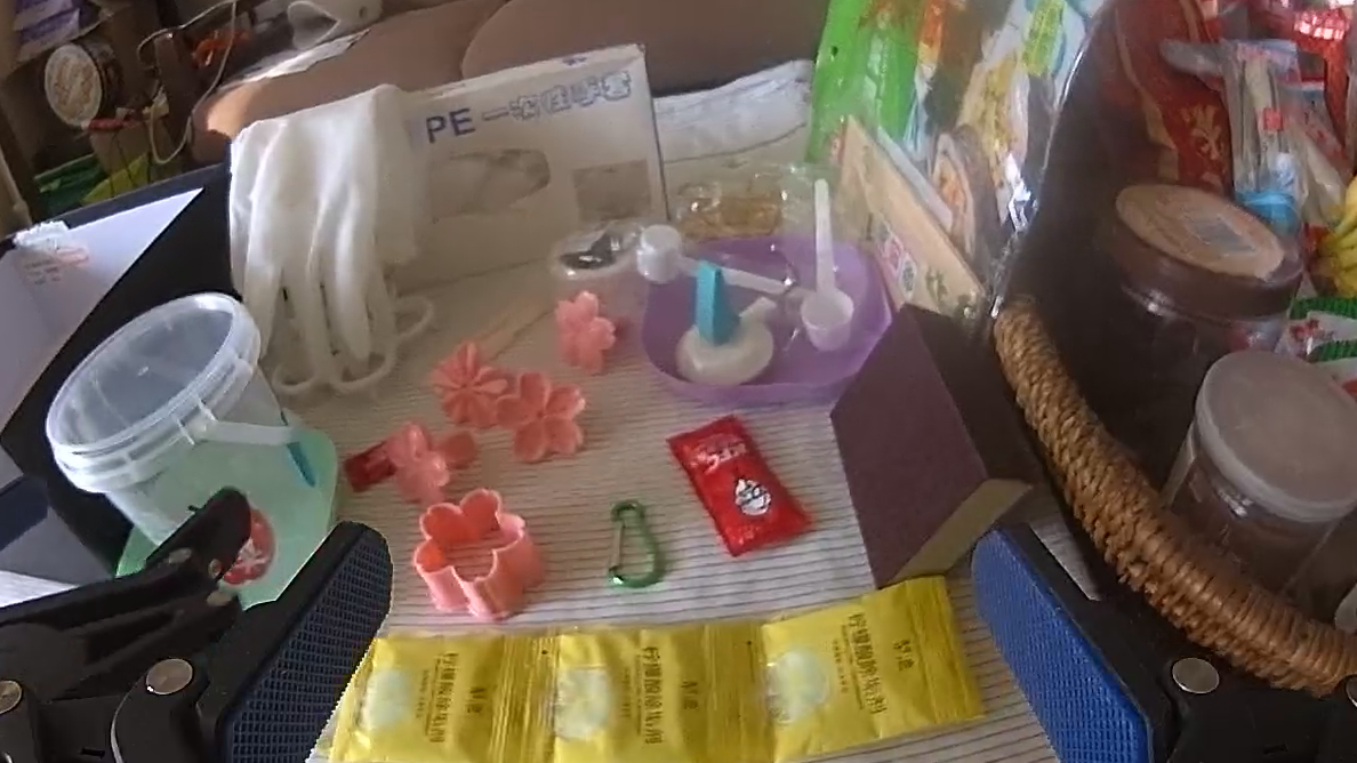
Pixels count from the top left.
Input: Where in the image can you see the green carabiner?
Output: [637, 547]
Input: Give a pixel on a white carton, and its distance along the optical axis in mm.
Output: [539, 142], 438 mm
